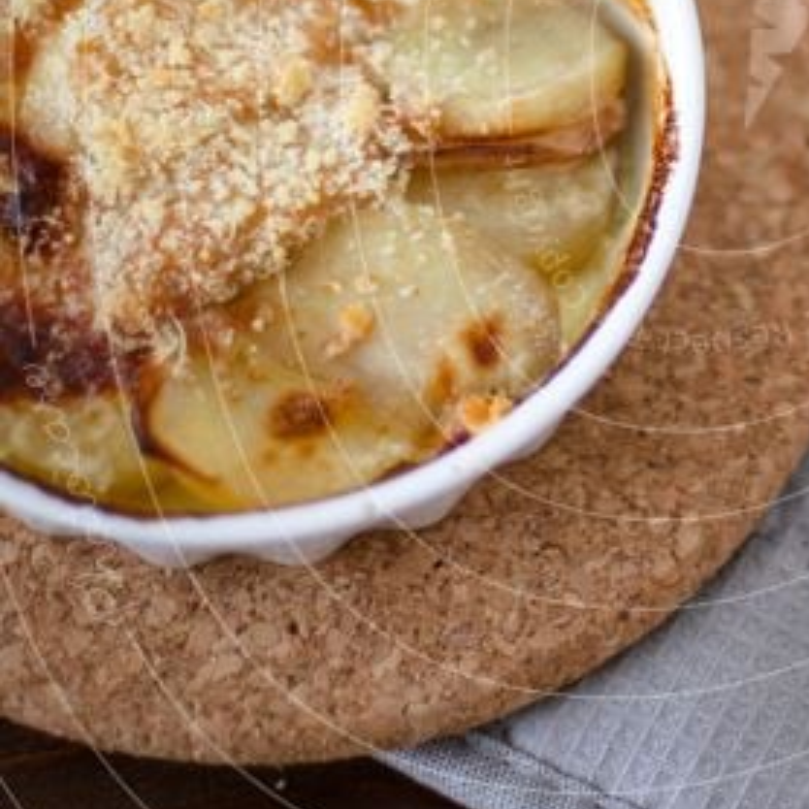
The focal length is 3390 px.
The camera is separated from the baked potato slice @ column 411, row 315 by 46.4 cm.
